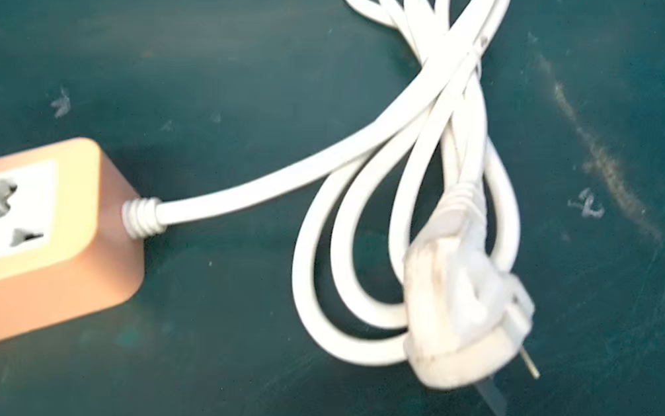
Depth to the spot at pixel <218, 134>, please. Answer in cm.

21.2cm

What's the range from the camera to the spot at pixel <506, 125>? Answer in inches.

7.9in

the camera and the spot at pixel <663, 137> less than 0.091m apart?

no

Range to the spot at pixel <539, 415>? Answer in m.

0.130m

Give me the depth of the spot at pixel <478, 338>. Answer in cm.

11.0cm

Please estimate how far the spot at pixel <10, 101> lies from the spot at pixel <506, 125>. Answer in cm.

24.2cm

